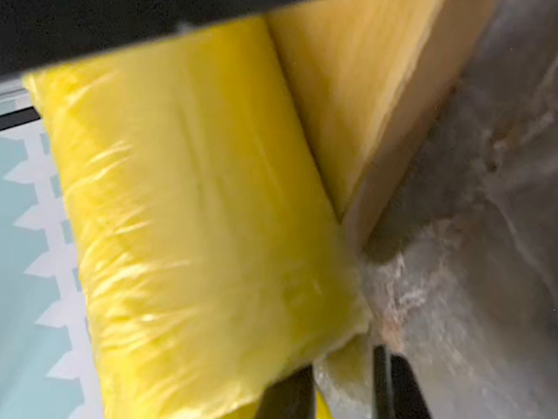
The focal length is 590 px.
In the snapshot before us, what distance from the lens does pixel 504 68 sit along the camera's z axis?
7.5cm

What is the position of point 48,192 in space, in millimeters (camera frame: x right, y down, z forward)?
(-309, -31, 845)

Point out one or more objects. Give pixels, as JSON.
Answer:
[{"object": "shelf", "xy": [383, 42]}]

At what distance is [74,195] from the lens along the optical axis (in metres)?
0.110

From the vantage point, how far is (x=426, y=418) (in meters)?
0.083

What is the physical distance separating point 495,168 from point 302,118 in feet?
0.146

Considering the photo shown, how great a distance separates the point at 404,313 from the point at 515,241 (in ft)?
0.155

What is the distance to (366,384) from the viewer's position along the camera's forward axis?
0.168 meters

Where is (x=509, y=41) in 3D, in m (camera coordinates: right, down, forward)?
(0.030, -0.020, 0.072)

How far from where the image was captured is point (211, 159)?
0.332ft

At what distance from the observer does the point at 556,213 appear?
76 mm

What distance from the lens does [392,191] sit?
11.5 cm

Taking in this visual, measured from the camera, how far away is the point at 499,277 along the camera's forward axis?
94mm

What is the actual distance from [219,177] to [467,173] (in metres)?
0.041
